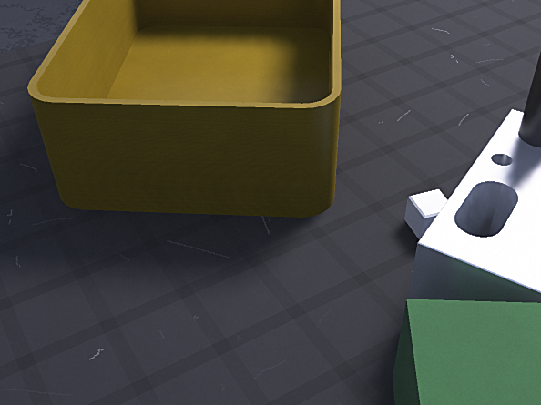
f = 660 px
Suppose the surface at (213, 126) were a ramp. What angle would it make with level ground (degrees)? 90°
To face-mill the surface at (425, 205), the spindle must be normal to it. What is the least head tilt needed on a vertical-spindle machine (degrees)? 0°
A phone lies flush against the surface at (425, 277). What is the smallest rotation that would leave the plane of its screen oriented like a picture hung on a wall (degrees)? 0°
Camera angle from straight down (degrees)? 49°
